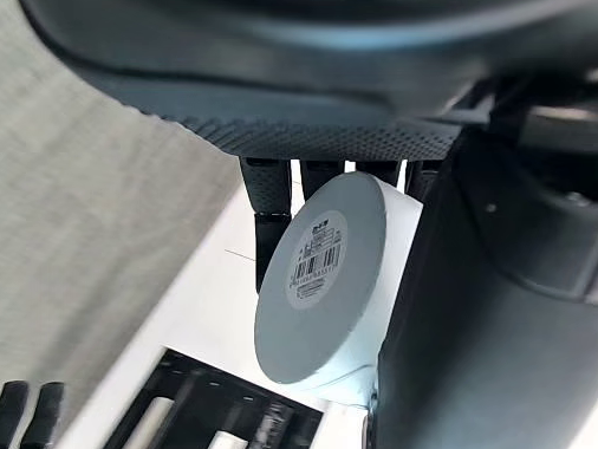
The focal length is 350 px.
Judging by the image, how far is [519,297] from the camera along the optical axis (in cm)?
3.8

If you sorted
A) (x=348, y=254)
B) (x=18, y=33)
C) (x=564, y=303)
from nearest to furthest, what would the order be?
(x=564, y=303) → (x=348, y=254) → (x=18, y=33)

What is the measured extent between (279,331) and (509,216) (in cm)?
8.2

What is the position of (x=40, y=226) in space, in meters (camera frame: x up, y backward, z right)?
(-0.009, -0.902, -0.589)

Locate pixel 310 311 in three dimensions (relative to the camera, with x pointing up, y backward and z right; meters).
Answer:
(-0.024, -0.096, 0.003)

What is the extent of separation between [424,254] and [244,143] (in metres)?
0.07

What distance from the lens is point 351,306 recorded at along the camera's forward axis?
0.08 m

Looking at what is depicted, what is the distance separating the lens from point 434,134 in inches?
3.25

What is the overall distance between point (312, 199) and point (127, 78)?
0.266 ft

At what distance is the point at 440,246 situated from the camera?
1.95 inches

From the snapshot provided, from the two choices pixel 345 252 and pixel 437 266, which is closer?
pixel 437 266

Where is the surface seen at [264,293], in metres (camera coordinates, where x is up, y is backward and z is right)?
(-0.025, -0.129, -0.012)

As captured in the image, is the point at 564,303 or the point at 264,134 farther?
the point at 264,134

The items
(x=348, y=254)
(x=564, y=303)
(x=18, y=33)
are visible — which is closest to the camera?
(x=564, y=303)

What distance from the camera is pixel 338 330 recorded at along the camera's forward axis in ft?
0.27

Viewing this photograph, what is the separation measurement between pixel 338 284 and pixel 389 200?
2.5cm

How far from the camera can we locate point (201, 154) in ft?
4.46

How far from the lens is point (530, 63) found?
1.64 inches

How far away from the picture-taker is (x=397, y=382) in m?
0.06

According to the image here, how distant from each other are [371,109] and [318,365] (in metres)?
0.06

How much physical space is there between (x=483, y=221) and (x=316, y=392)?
0.07 m

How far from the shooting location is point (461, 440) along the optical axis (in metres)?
0.05

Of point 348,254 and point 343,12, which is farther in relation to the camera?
point 348,254
